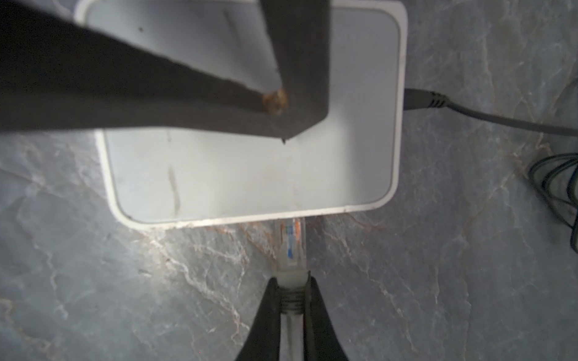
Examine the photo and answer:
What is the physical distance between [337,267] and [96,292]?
4.51 inches

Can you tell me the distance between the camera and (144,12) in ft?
0.19

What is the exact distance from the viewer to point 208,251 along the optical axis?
0.328ft

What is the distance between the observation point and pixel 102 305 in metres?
0.10

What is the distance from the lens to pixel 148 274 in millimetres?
98

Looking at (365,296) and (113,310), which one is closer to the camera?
(113,310)

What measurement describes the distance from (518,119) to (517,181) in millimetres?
34

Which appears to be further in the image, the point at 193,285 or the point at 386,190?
the point at 193,285

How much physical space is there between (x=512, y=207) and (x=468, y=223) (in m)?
0.03

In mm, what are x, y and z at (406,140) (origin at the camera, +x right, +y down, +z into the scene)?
(59, -19, 103)

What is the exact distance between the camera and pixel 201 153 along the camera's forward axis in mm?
69

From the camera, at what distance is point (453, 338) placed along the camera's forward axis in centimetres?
13.7

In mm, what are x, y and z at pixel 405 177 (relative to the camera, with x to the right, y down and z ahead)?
(61, -1, 108)

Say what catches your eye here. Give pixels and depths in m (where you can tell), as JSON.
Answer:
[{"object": "switch", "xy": [247, 173], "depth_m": 0.072}, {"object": "clear grey-booted cable plug", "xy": [291, 246]}]

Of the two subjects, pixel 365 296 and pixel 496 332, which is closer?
pixel 365 296

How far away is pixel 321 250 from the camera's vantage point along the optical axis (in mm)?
109

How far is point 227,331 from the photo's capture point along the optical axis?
11.0 cm

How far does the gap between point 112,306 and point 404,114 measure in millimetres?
163
